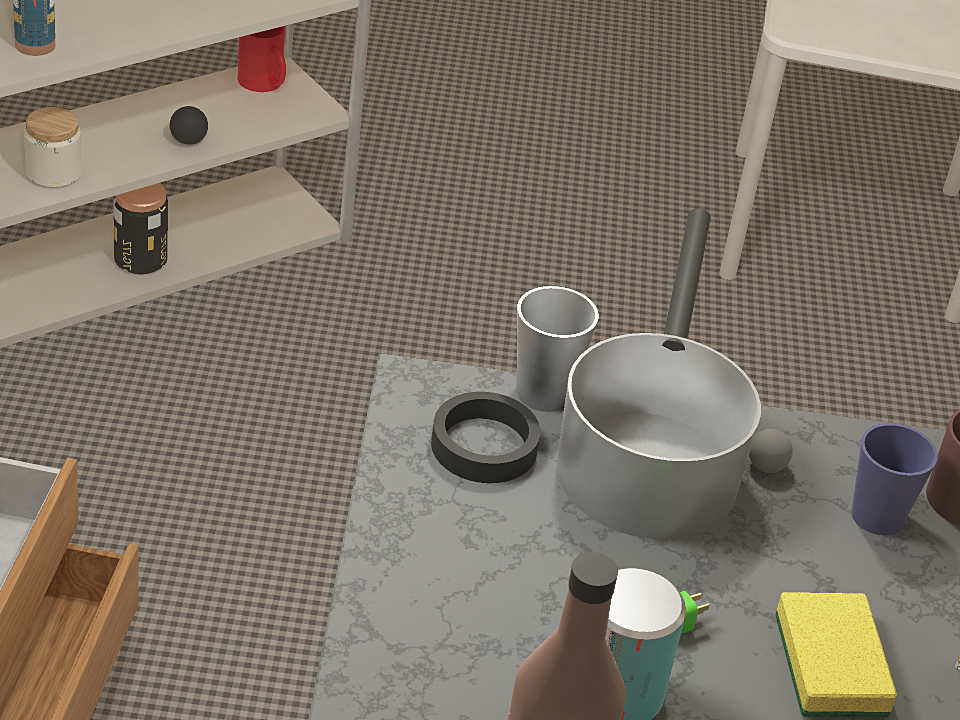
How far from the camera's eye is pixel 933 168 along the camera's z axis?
370.2 centimetres

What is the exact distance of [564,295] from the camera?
1855 mm

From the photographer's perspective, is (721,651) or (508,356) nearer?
(721,651)

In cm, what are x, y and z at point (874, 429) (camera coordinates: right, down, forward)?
(34.7, 6.1, 177.2)

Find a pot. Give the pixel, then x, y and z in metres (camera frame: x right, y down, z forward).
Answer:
[659, 418], at (0.167, 0.054, 1.872)

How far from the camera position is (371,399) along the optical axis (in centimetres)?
185.6

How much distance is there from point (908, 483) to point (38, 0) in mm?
1547

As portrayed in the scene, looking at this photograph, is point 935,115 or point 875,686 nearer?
point 875,686

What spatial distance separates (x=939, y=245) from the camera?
3.514m

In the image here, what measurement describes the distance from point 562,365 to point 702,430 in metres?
0.148

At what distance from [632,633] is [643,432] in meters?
0.367

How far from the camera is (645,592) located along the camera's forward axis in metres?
1.549

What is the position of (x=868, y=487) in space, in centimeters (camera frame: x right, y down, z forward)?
(33.9, 11.1, 175.8)

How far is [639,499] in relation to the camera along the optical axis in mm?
1725

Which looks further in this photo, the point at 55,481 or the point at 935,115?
the point at 935,115

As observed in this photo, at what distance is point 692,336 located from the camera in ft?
10.633

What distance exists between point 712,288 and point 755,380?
9.25 inches

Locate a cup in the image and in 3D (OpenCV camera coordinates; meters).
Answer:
(890, 476), at (0.353, 0.100, 1.733)

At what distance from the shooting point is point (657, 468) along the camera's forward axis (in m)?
1.698
